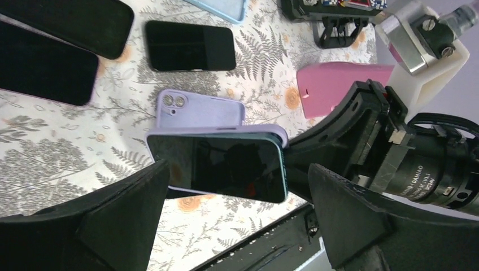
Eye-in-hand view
Input: Gripper fingertips to the lilac soft case at column 207, row 111, straight line: more than 200 millimetres?
Output: yes
Input: Will moving the gripper forward by 390 millimetres overshoot the phone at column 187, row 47 at the fingertips?
Output: yes
Input: to line up with the phone, should the gripper go left or right?
Output: left
Input: Against the lilac soft case at column 207, row 111, is the phone down or up in the picture?
Output: up
